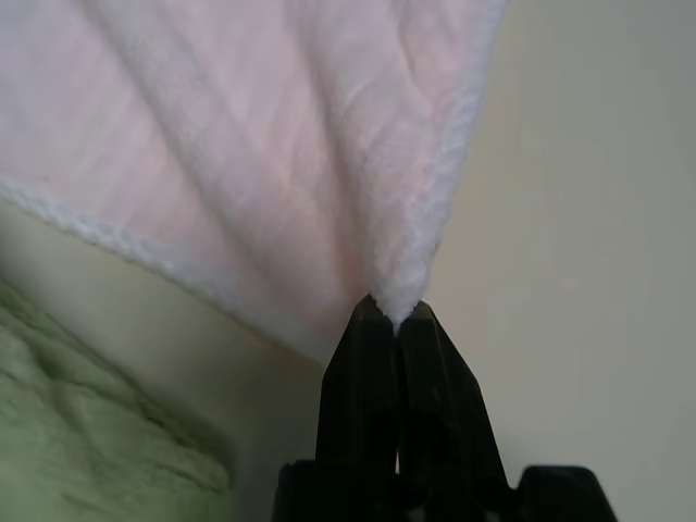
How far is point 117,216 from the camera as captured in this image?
0.563ft

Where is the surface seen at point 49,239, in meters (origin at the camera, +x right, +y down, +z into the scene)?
(-0.120, -0.011, 0.169)

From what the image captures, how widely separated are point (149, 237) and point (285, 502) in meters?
0.14

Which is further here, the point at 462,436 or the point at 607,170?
the point at 607,170

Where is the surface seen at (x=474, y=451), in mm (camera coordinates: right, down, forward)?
(24, 35, 80)

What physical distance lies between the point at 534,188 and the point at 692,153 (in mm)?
65

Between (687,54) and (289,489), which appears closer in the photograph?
(289,489)

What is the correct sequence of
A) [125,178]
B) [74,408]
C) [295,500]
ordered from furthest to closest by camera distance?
1. [125,178]
2. [74,408]
3. [295,500]

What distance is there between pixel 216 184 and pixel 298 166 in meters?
0.03

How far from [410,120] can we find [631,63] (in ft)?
0.33

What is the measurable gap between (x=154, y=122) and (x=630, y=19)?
208 mm

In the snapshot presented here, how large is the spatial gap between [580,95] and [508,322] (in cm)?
10.1

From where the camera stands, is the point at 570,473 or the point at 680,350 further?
the point at 680,350

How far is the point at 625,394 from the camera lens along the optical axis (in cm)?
15.0

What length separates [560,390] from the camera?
0.15 meters

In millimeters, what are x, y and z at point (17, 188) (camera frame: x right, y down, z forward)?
(-136, -33, 174)

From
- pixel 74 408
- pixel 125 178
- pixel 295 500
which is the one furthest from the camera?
pixel 125 178

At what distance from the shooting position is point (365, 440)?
3.14 inches

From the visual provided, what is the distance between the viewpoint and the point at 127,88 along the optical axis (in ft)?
0.60

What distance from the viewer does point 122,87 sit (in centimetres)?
18.2

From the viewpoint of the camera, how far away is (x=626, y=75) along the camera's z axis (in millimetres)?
176

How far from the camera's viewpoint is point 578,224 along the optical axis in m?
0.16

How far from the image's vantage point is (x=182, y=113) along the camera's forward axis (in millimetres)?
175
